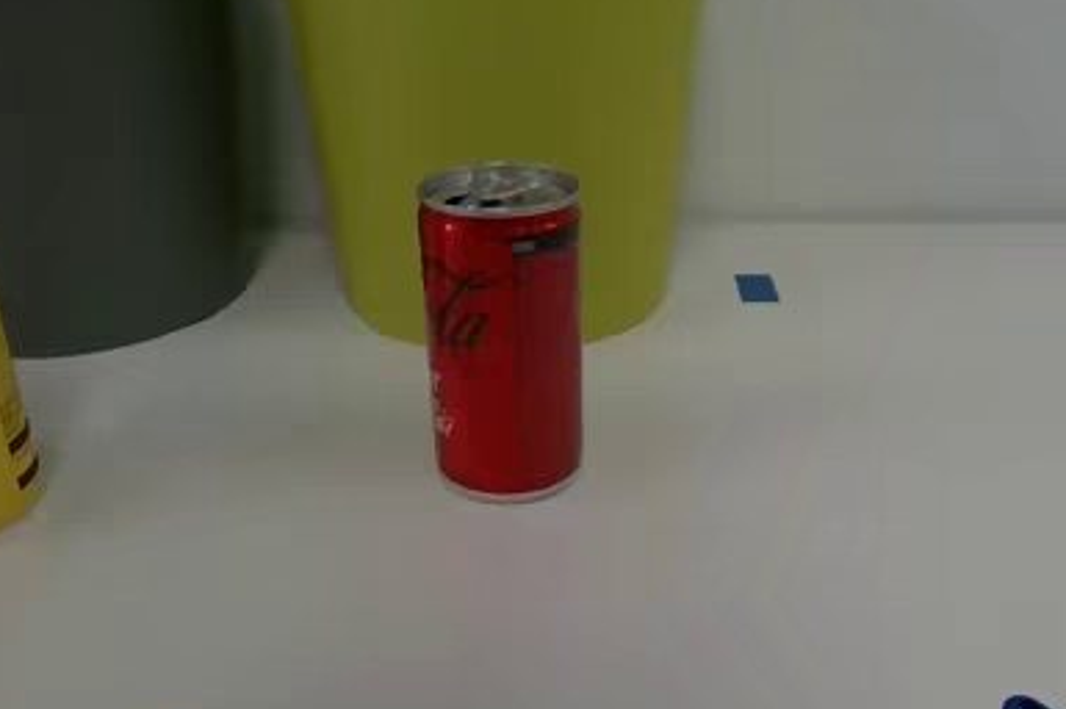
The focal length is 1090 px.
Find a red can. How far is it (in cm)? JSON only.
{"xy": [499, 333], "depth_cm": 34.1}
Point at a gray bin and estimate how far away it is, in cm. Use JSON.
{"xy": [76, 51], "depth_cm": 41.7}
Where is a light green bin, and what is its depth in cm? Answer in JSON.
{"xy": [477, 29], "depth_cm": 40.3}
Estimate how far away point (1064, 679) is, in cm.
29.8
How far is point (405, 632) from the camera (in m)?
0.313
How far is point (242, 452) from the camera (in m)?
0.401
